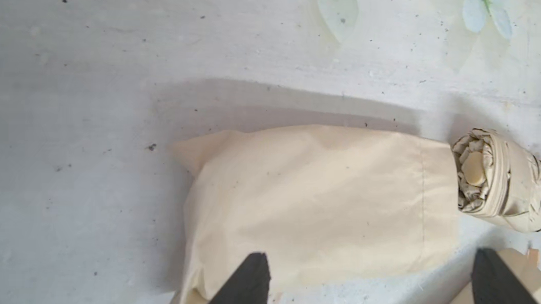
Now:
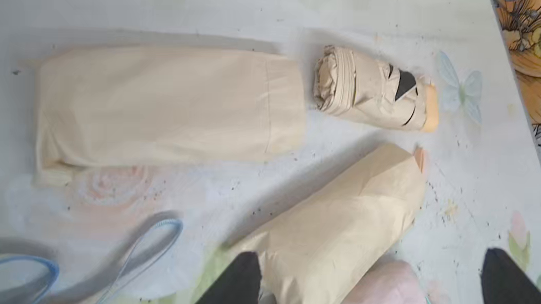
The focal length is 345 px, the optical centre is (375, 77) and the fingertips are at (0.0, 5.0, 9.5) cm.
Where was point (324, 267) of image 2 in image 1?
out of view
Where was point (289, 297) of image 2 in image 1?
out of view
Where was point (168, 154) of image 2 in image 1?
[314, 283]
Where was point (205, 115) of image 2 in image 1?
[358, 226]
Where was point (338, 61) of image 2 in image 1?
[495, 157]
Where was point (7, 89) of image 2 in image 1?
[139, 172]
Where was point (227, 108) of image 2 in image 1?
[380, 216]
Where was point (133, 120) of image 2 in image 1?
[286, 239]
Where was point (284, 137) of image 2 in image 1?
[433, 255]
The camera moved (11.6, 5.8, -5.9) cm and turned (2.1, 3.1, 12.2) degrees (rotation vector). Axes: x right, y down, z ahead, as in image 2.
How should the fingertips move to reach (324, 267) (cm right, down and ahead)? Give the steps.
Match in image 1: out of view, so can't triangulate
Depth ≈ 24.1 cm
Right of the camera ≈ -3.6 cm
Down from the camera ≈ 12.4 cm
Offset = (right, down, depth) - fingertips = (-3.6, 12.4, 24.1) - (0.0, 5.0, 9.5) = (-3.6, 7.4, 14.6) cm
Between the fingers? no
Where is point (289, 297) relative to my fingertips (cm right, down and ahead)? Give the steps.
Match in image 1: out of view, so can't triangulate
Depth ≈ 22.7 cm
Right of the camera ≈ -5.7 cm
Down from the camera ≈ 13.6 cm
Offset = (right, down, depth) - fingertips = (-5.7, 13.6, 22.7) - (0.0, 5.0, 9.5) = (-5.7, 8.6, 13.2) cm
Between the fingers? no
